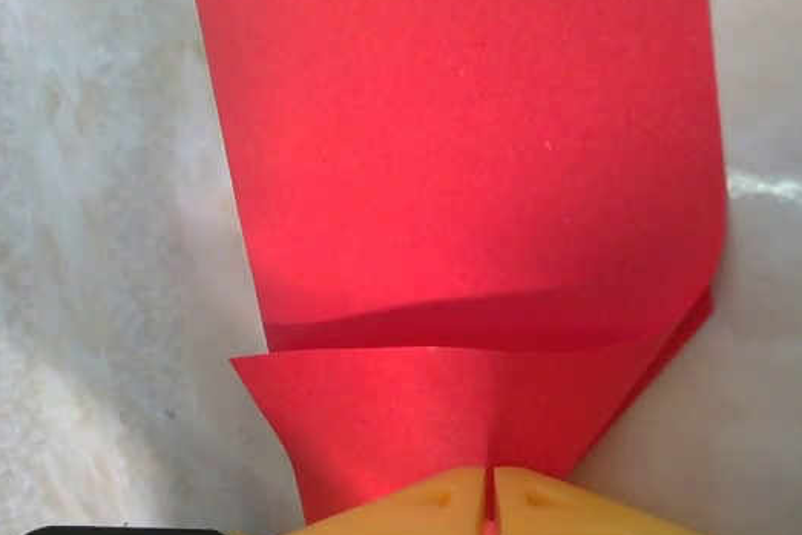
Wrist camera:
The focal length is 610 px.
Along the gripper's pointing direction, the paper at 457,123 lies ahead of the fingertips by 2.4 cm.
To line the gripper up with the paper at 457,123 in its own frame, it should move 0.5 cm left and 5.2 cm up.
